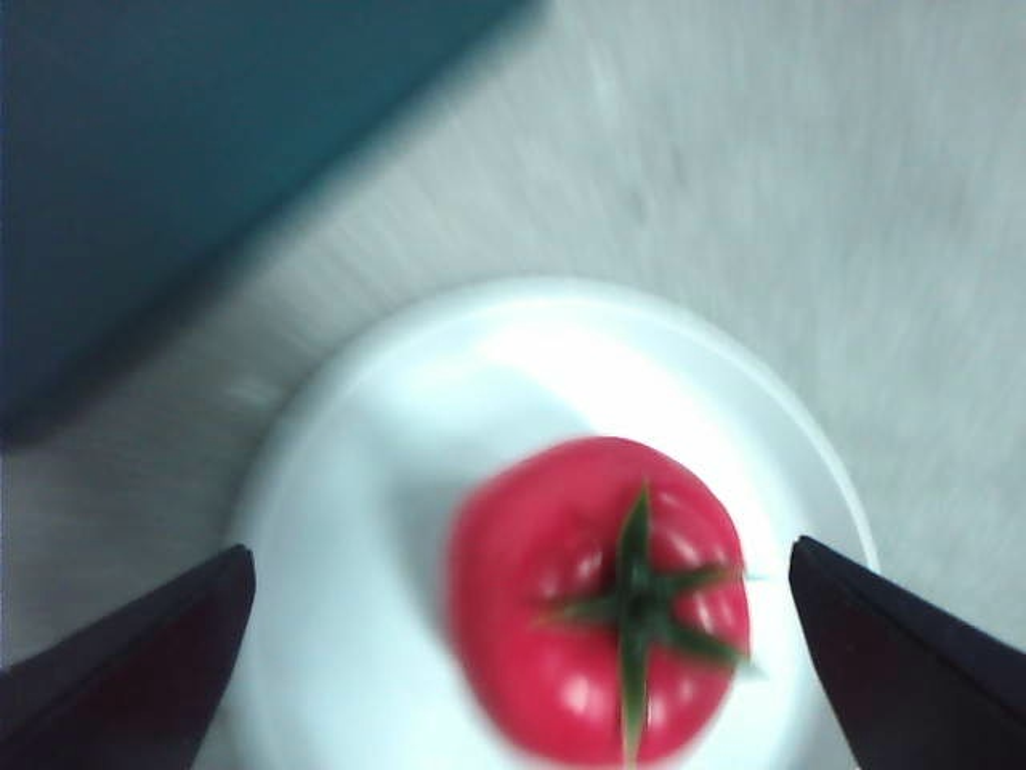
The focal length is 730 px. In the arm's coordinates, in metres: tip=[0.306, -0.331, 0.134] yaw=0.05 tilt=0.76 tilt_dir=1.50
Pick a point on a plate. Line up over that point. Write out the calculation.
Plate: pixel (492, 372)
Going straight down, the gripper lands at: (511, 589)
Gap right in the picture ≈ -0.002 m
Gap up in the picture ≈ 0.075 m
Picture right, in the arm's axes = (cos(yaw), sin(yaw)) = (cos(0.05), sin(0.05)) = (0.999, 0.050)
Picture up, in the arm's axes = (-sin(yaw), cos(yaw)) = (-0.050, 0.999)
Move = gap right * picture right + gap up * picture up = -0.002 * (0.999, 0.050) + 0.075 * (-0.050, 0.999) = (-0.006, 0.075) m
Target = tip + move = (0.306, -0.331) + (-0.006, 0.075) = (0.300, -0.256) m
Distance to move = sqrt((-0.006)^2 + 0.075^2) = 0.075 m
Lined up already (within 0.02 m)? 0.075 >= 0.02, so no
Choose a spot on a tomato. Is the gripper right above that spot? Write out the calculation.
Tomato: pixel (597, 664)
Going straight down, the gripper lands at: (511, 589)
Gap right in the picture ≈ 0.018 m
Gap up in the picture ≈ -0.015 m
Picture right, in the arm's axes = (cos(yaw), sin(yaw)) = (cos(0.05), sin(0.05)) = (0.999, 0.050)
Picture up, in the arm's axes = (-sin(yaw), cos(yaw)) = (-0.050, 0.999)
Move = gap right * picture right + gap up * picture up = 0.018 * (0.999, 0.050) + (-0.015) * (-0.050, 0.999) = (0.019, -0.014) m
Target = tip + move = (0.306, -0.331) + (0.019, -0.014) = (0.325, -0.345) m
Distance to move = sqrt(0.019^2 + (-0.014)^2) = 0.024 m
Lined up (within 0.02 m)? 0.024 >= 0.02, so no
